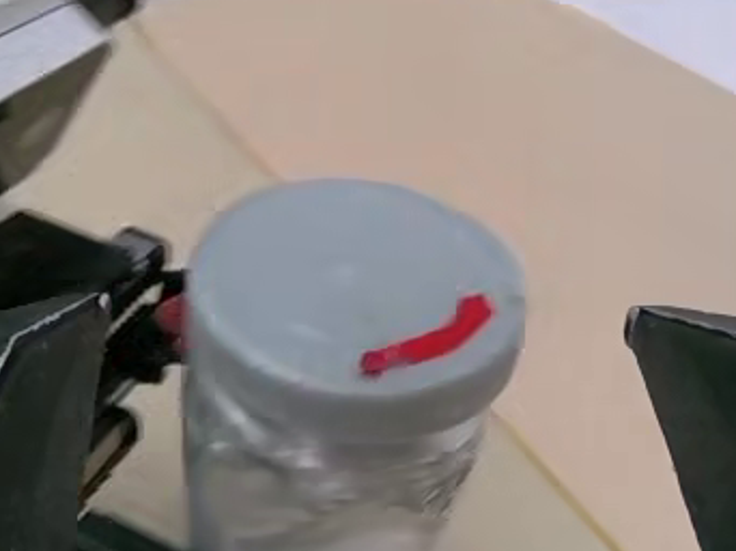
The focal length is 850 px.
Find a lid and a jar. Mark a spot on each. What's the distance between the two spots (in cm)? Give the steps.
Lid: at (315, 276), depth ≈ 12.4 cm
Jar: at (354, 326), depth ≈ 11.7 cm
Gap across the image ≈ 0.8 cm
Depth gap = 12.4 - 11.7 = 0.7 cm
Straight-line distance = √(gap across the image² + depth gap²) = √(0.8² + 0.7²) = 1.1 cm
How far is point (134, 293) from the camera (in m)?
0.176
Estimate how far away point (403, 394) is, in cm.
11.1
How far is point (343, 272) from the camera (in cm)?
12.5
